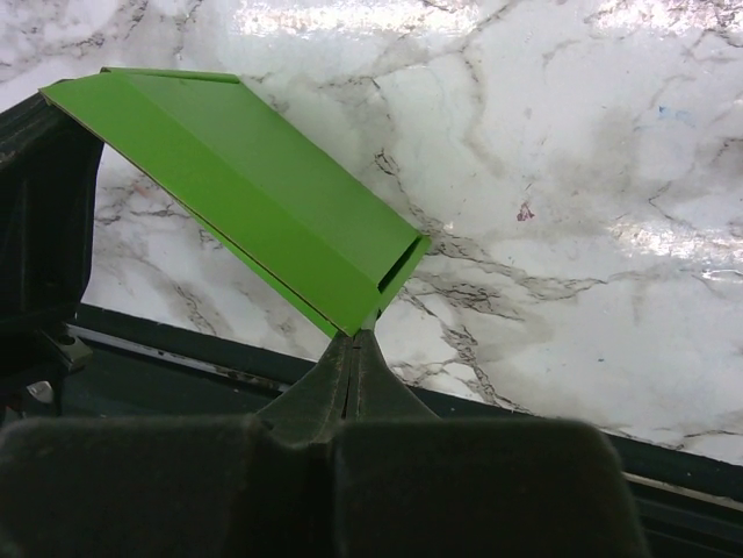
Question: Within 48 mm, is the end effector aimed at the green box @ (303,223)? (Y/N)
Answer: Y

Question: How far past the fingertips, in the pointing direction, is the green box? A rough figure will do.
Answer: approximately 37 mm

